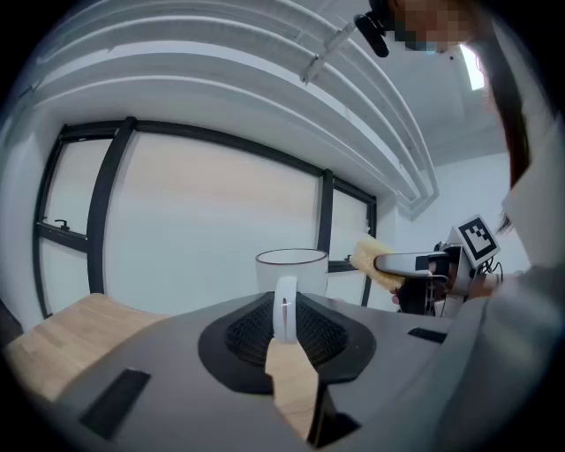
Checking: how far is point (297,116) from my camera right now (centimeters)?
72.5 centimeters
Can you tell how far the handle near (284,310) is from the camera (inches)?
3.8 inches
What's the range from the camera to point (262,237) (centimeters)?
94.0 centimeters
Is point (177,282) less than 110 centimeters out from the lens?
yes
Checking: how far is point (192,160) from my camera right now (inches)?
29.0 inches
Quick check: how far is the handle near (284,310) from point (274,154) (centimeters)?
107.7 centimeters
